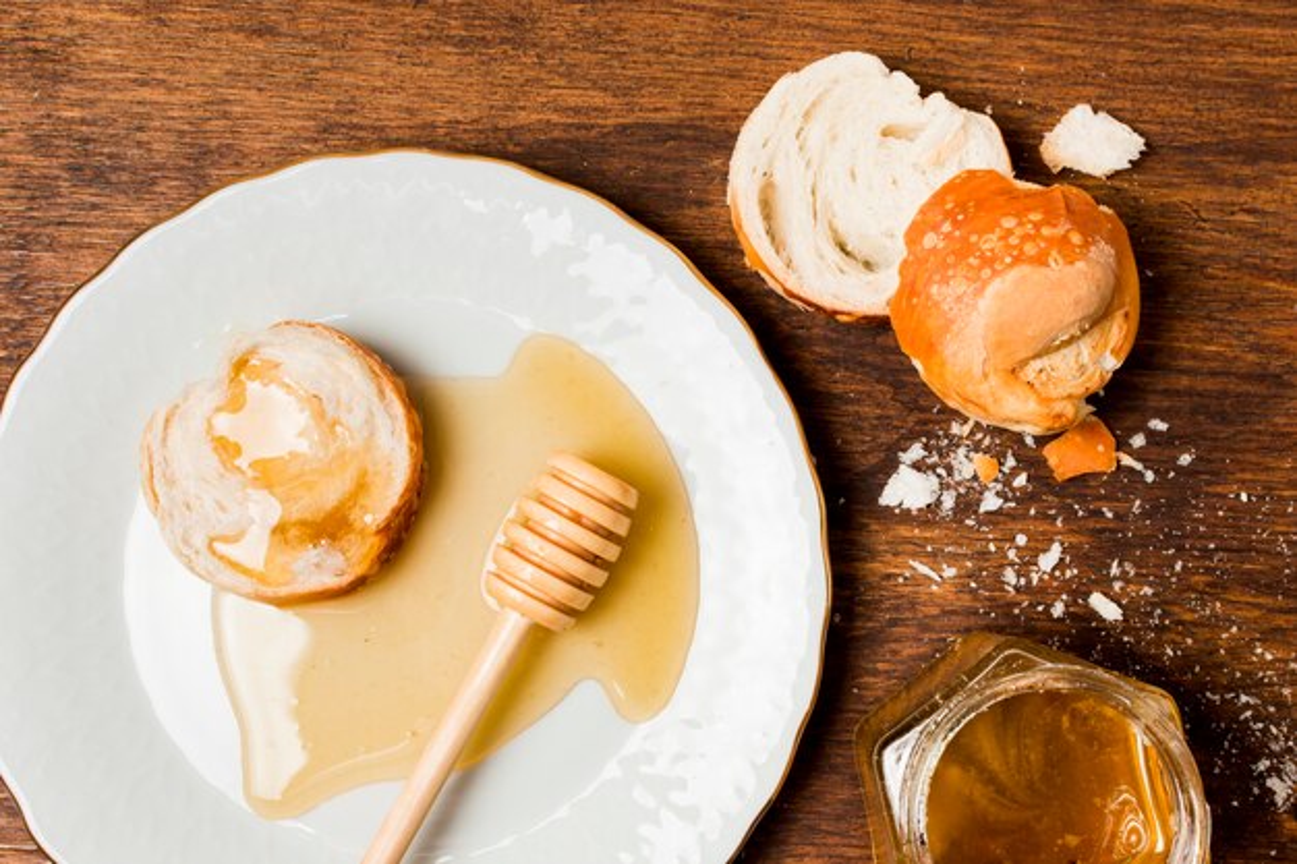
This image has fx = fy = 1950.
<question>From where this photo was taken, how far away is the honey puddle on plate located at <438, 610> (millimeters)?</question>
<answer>475 mm</answer>
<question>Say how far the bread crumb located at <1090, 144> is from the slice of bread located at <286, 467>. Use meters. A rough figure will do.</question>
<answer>0.21 m</answer>
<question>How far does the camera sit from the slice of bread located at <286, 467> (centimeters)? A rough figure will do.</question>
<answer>46 cm</answer>
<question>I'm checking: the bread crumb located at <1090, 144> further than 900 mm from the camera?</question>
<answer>no</answer>
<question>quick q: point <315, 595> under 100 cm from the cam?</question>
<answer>yes</answer>
